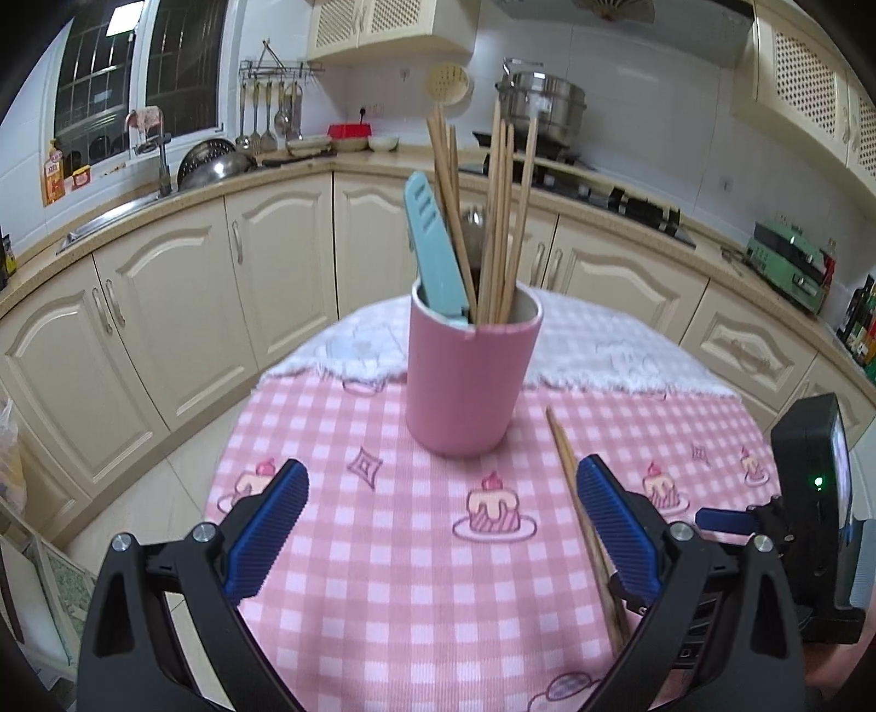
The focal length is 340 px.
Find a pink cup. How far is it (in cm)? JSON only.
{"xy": [466, 374], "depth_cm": 18.6}
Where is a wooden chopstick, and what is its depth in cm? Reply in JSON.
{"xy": [616, 616], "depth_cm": 14.4}
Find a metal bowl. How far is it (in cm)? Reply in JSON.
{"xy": [232, 164], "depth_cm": 79.6}
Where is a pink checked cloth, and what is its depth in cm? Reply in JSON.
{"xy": [384, 604], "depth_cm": 15.0}
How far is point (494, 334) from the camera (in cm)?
16.9
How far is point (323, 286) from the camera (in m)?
1.27
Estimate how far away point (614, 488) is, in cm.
8.8
